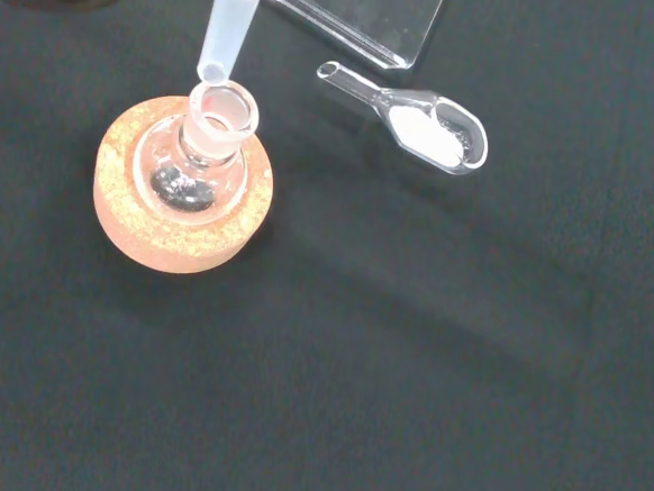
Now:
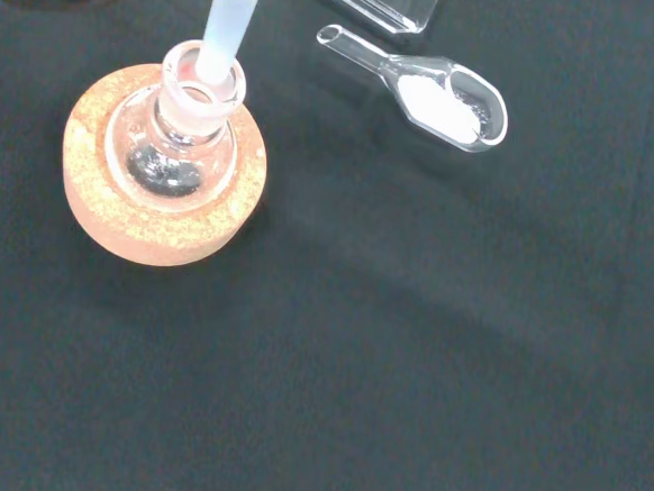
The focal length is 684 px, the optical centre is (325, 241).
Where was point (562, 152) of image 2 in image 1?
[538, 174]
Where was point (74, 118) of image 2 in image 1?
[106, 143]
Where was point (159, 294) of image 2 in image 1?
[176, 299]
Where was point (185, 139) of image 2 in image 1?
[203, 161]
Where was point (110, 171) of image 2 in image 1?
[137, 189]
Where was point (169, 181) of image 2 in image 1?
[187, 198]
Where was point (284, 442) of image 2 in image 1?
[288, 431]
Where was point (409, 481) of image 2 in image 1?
[400, 468]
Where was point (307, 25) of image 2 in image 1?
[307, 61]
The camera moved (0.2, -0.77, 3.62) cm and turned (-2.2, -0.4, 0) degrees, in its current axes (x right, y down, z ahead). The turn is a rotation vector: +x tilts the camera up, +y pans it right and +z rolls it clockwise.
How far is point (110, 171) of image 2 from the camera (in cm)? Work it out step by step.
Same point in image 1: (137, 189)
Lens distortion: small
With the camera's turn undone = (137, 189) rotated by (2.2, 0.4, 0) degrees = (141, 163)
Disparity in x = 141 - 110 = 31 px
Pixels from centre = 141 - 325 = -184 px
Depth = (focal length * move right - pixels from centre * move ahead) / disparity = (684 * 0.2 - (-184) * 3.62) / 31 = (136.8 - (-666.08)) / 31 = 802.88 / 31 = 25.9 cm
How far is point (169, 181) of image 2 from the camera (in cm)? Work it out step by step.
Same point in image 1: (187, 198)
Lens distortion: small
With the camera's turn undone = (187, 198) rotated by (2.2, 0.4, 0) degrees = (192, 172)
Disparity in x = 192 - 169 = 23 px
Pixels from centre = 192 - 325 = -133 px
Depth = (focal length * move right - pixels from centre * move ahead) / disparity = (684 * 0.2 - (-133) * 3.62) / 23 = (136.8 - (-481.46)) / 23 = 618.26 / 23 = 26.9 cm
